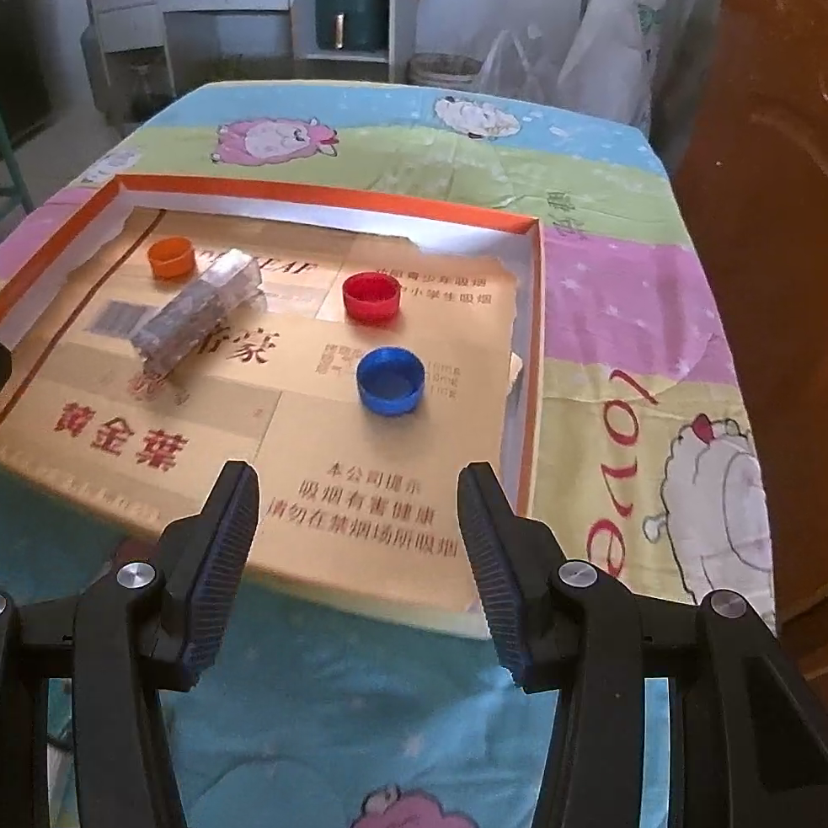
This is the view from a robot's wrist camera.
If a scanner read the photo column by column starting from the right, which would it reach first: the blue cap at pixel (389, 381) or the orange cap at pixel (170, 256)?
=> the blue cap
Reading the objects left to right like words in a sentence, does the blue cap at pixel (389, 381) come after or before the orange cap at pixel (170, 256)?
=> after
